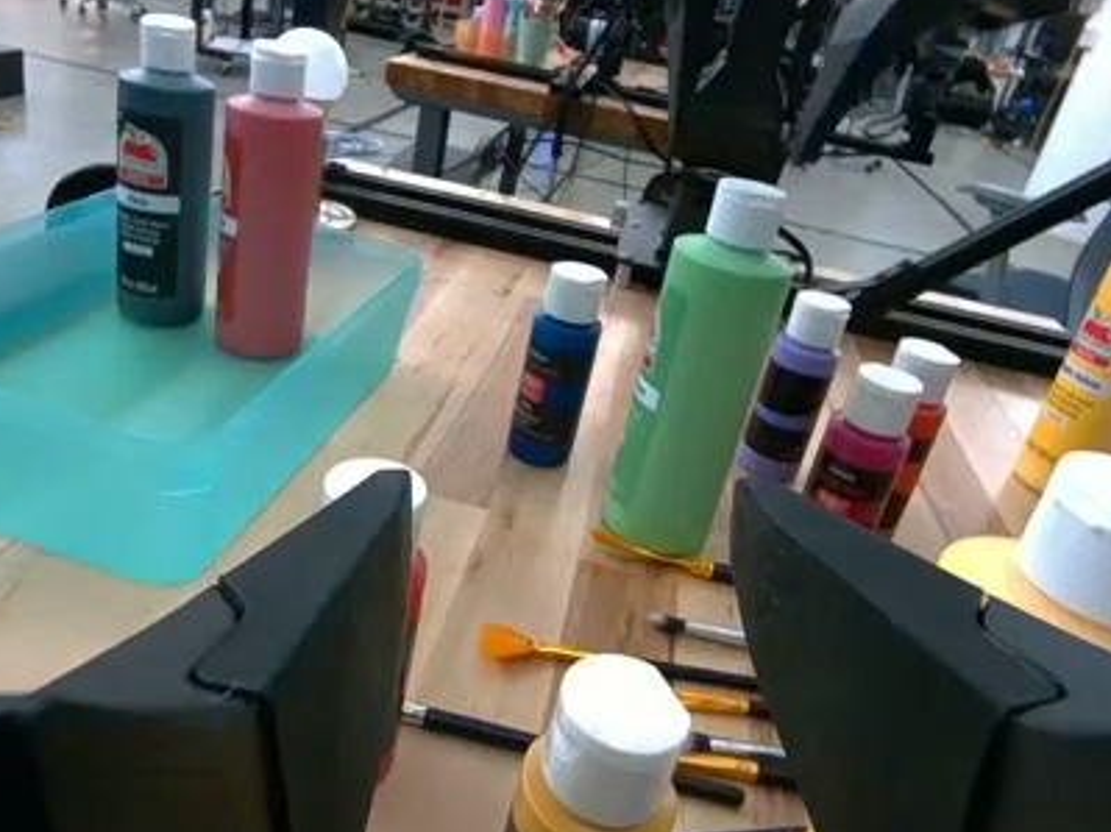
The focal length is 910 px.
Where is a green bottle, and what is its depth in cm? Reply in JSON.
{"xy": [728, 279], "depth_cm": 33.8}
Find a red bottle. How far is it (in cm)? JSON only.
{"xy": [271, 118], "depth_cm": 45.0}
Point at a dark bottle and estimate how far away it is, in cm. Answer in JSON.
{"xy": [165, 93], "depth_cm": 46.2}
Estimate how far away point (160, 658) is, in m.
0.064
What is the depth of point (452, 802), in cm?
28.3
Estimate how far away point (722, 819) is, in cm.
29.5
